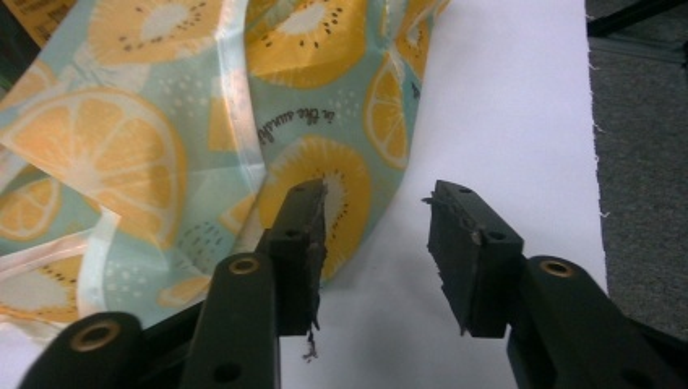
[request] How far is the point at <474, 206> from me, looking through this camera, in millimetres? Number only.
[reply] 86
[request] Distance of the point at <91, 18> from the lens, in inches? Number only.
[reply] 4.3
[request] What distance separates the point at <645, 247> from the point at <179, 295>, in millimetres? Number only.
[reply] 967
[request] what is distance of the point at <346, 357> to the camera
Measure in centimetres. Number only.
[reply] 12.6
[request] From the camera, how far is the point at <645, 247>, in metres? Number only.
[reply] 0.760
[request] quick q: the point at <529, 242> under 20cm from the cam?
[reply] Yep
